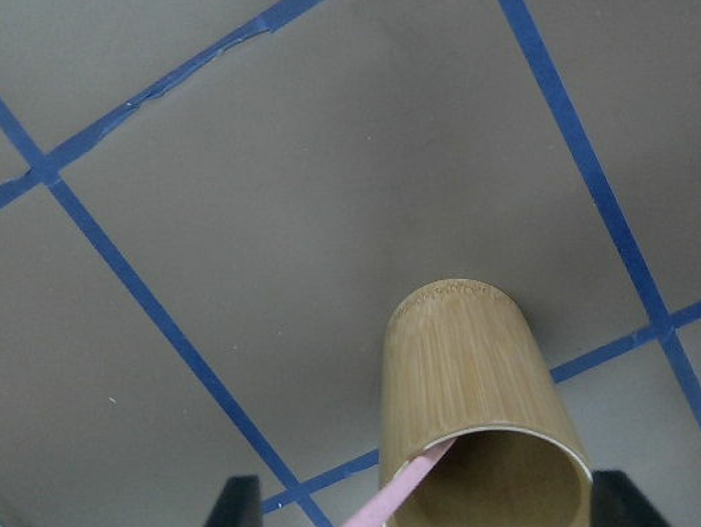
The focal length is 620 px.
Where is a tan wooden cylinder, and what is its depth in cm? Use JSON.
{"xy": [497, 516], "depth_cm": 26.8}
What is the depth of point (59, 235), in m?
0.325
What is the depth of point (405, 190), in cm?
31.1
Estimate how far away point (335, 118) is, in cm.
29.8
